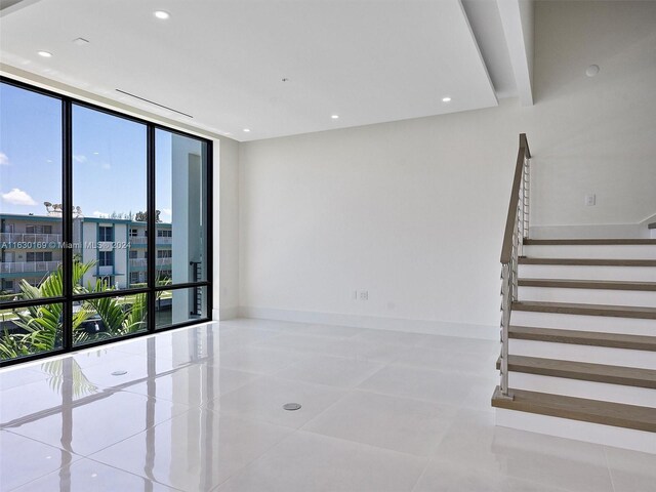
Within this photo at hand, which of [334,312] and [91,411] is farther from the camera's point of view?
[334,312]

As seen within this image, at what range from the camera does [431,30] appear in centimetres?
315

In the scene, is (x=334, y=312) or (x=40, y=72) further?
(x=334, y=312)

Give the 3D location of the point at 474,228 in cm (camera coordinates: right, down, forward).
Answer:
(177, -22, 517)

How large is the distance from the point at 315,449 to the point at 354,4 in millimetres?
2794

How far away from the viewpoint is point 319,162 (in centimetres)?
615

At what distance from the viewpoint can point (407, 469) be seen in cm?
221

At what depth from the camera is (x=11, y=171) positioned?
409cm

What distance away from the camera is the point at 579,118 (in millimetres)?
4680

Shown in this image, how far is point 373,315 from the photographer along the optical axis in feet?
19.0

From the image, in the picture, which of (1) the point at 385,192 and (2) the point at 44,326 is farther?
(1) the point at 385,192

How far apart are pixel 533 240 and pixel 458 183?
1352 millimetres

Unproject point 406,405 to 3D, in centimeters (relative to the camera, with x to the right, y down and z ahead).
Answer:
(57, 116, 310)

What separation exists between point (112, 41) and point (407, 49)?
233 centimetres

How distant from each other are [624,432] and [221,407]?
2.51 m

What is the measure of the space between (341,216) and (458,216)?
160 cm

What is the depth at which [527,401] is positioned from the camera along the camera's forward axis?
2.62m

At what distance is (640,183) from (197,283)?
558cm

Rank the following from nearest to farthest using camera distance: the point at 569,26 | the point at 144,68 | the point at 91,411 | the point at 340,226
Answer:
the point at 91,411
the point at 144,68
the point at 569,26
the point at 340,226

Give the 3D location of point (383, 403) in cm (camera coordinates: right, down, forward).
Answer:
(41, 116, 313)

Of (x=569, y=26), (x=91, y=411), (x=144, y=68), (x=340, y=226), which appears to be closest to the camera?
(x=91, y=411)

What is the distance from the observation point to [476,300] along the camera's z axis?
5168 mm

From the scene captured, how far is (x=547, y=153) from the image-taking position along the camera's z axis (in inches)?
190
